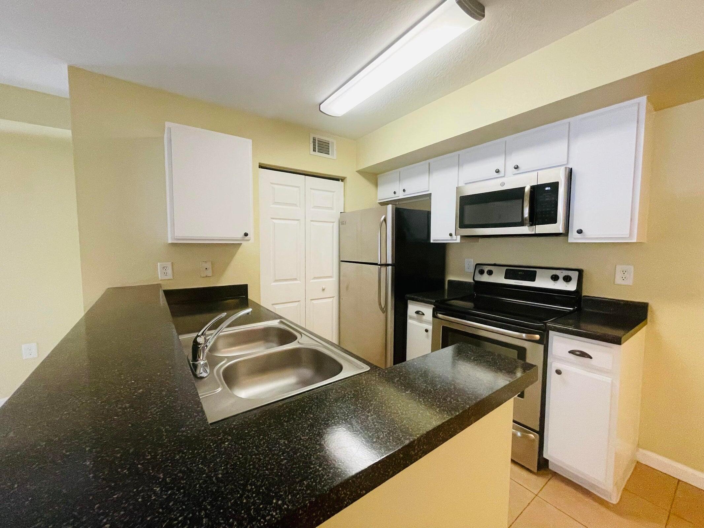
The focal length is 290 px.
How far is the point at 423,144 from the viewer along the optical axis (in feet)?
7.40

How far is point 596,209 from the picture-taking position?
5.33 feet

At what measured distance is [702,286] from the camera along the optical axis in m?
1.54

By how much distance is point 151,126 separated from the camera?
2.02 m

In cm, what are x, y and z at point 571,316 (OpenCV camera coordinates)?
(134, 32, 174)

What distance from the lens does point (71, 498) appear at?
1.06 feet

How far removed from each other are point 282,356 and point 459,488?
0.86m

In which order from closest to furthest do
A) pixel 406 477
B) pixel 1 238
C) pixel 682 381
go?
pixel 406 477 < pixel 682 381 < pixel 1 238

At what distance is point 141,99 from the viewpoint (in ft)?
6.49

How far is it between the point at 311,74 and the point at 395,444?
2.05 m

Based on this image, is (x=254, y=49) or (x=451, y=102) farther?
(x=451, y=102)

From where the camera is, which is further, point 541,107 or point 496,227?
point 496,227

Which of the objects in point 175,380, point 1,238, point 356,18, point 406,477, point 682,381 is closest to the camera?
point 406,477

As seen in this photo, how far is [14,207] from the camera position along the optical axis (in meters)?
2.19

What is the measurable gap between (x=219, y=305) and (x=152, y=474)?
1914mm

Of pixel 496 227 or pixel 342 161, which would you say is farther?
pixel 342 161

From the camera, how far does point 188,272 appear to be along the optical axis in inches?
86.4

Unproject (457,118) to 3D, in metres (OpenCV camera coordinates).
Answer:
(0.74, -1.02, 2.01)

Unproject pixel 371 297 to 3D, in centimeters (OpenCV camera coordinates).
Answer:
(17, 30, 255)

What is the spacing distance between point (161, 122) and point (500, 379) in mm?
2553

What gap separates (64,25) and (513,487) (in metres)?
3.38

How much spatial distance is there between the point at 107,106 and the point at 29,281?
5.16ft

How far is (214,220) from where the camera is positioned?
1978mm
